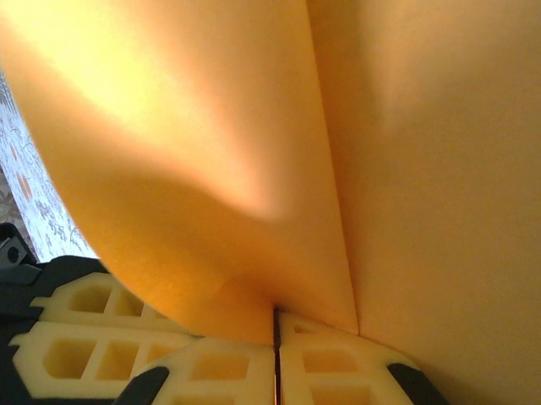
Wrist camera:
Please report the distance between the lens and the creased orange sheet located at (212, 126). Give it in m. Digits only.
0.057
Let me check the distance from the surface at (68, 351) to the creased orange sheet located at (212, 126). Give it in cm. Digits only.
7.2
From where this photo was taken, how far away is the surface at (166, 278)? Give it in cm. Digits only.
6.9
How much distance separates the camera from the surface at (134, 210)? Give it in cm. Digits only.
6.3
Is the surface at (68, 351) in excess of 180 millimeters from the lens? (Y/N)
N
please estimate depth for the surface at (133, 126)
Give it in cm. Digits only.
5.7
